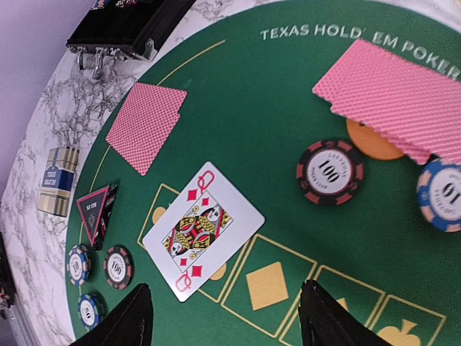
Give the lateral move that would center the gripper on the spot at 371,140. right: 3.4 inches
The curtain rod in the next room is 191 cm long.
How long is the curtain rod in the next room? 191 cm
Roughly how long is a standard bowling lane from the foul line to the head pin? It is about 18.3 metres, or 60 feet, from the foul line to the head pin.
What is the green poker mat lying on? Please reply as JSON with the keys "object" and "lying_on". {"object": "green poker mat", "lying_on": "white marble-patterned surface"}
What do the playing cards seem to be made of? They seem to be made of coated paper or thin card.
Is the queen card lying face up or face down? The queen card is lying face up.
